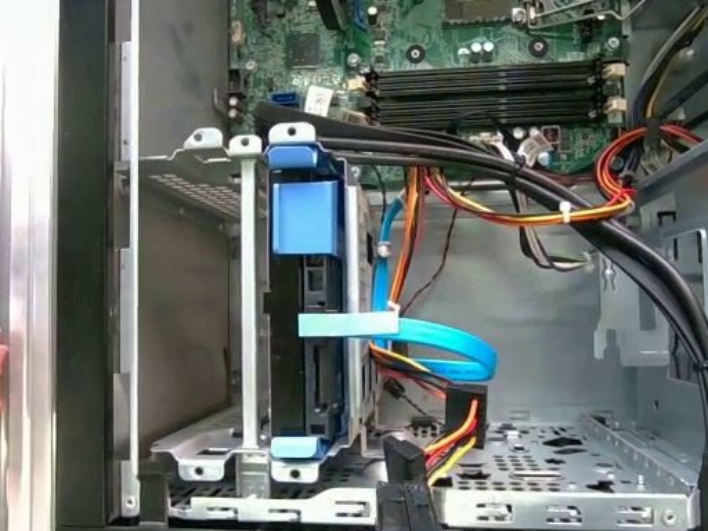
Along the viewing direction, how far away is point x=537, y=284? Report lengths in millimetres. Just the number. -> 340
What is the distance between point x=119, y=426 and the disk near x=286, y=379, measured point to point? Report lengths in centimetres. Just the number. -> 6.1
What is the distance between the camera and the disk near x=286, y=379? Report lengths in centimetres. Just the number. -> 19.9
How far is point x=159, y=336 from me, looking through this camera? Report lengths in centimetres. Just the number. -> 25.5
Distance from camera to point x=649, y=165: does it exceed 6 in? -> yes
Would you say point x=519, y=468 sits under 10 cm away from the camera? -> no
